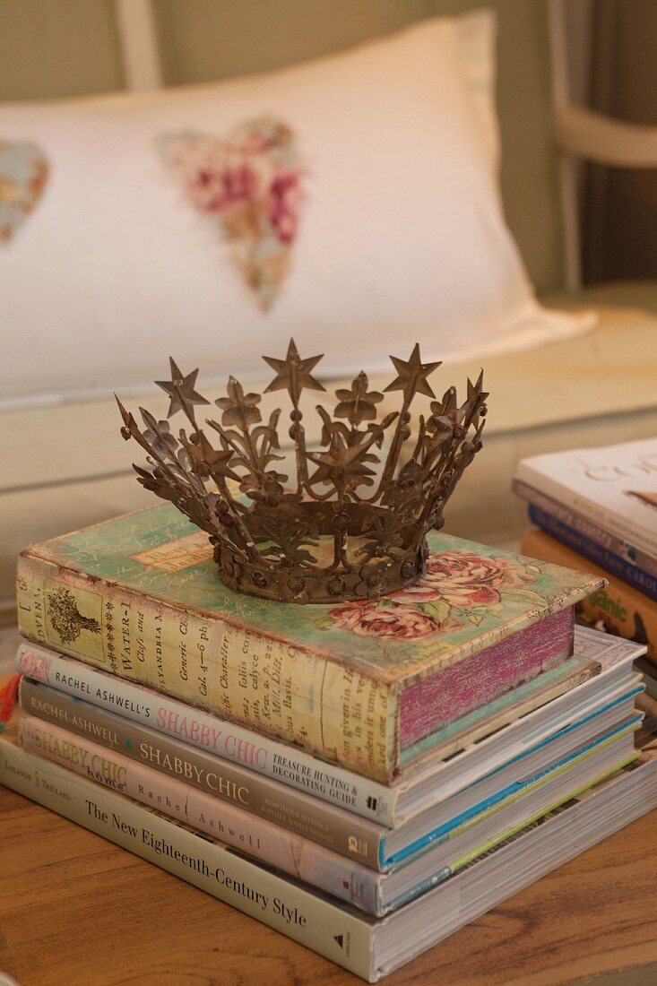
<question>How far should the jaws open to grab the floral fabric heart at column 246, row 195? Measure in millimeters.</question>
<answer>Roughly 96 mm.</answer>
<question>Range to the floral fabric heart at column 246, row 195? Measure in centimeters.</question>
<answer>Roughly 154.3 cm.</answer>
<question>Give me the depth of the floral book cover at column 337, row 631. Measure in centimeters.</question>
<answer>Roughly 84.0 cm.</answer>
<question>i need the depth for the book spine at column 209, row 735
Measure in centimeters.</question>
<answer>Roughly 86.7 cm.</answer>
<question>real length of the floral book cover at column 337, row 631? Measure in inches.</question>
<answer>Roughly 11.4 in.</answer>
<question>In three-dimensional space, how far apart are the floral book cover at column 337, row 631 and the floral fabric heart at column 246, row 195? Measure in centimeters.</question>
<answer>Roughly 78.1 cm.</answer>
